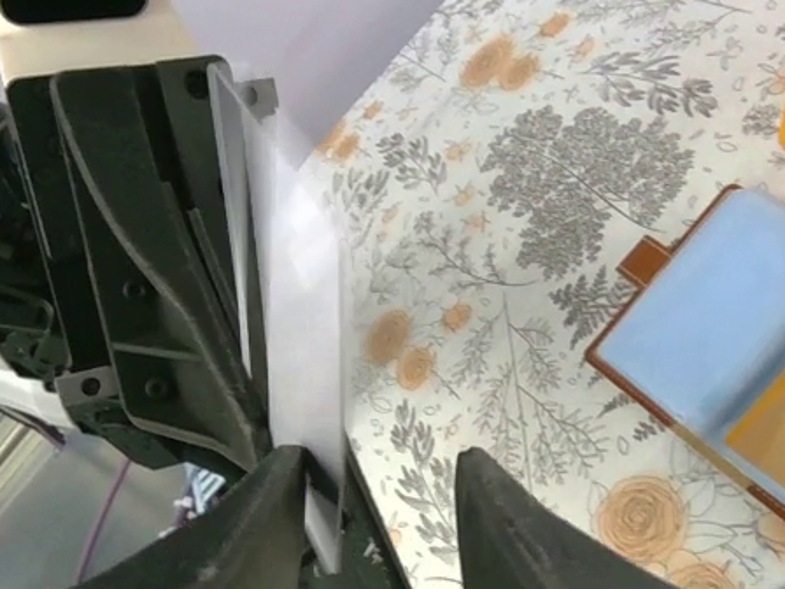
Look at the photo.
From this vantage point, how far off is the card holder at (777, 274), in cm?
30.4
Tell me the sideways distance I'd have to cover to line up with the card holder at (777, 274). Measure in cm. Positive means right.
15.9
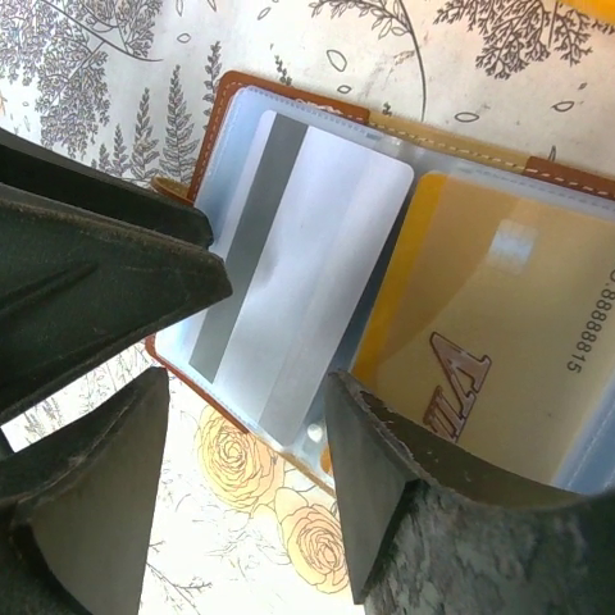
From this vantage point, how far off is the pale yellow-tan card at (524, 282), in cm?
11.8
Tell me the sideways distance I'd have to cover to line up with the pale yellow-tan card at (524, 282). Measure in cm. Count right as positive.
6.0
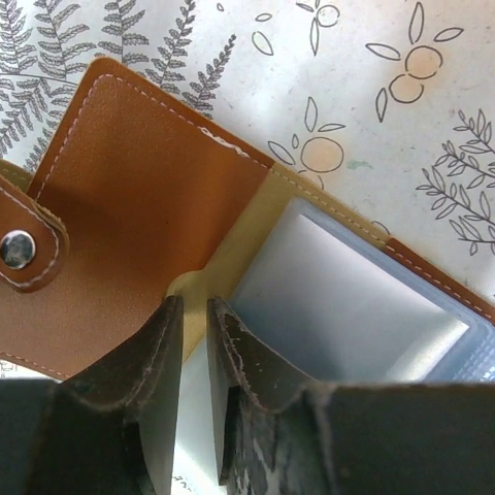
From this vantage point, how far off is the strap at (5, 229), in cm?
11.0
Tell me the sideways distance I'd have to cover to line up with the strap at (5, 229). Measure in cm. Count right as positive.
-4.6
